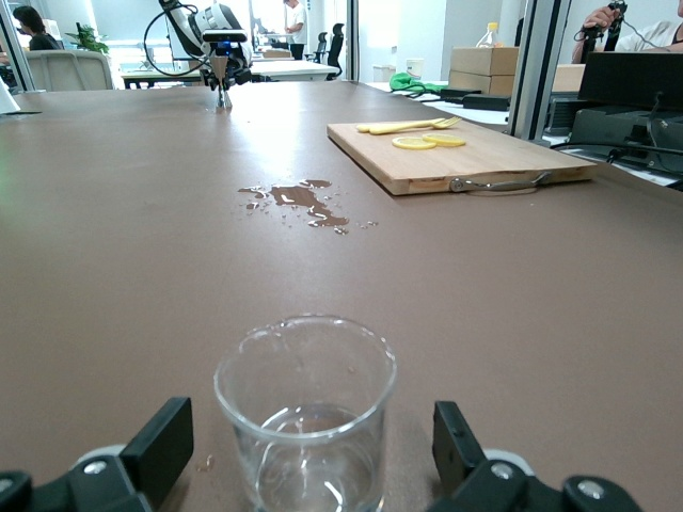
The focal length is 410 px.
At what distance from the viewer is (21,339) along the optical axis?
0.712 ft

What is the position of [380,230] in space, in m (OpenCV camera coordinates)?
(0.029, -0.022, 0.338)

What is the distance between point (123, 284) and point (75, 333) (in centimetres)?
5.1

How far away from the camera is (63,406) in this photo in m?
0.176

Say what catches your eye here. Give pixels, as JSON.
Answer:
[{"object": "clear glass", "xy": [307, 412]}]

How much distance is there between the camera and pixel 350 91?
1.309m

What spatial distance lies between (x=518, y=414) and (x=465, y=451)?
67mm

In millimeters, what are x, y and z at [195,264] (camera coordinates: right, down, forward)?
(-105, 4, 291)

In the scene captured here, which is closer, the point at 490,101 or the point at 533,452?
the point at 533,452

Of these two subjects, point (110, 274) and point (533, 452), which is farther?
point (110, 274)

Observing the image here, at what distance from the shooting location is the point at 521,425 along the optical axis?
16.6 cm

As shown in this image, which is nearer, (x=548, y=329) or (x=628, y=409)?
(x=628, y=409)

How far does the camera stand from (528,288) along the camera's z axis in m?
0.258

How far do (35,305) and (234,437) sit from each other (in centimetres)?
17.1

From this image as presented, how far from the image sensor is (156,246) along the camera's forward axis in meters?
0.315

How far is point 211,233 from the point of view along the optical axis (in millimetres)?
339

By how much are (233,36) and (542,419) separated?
1.108 m

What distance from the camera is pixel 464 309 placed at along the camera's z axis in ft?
0.781
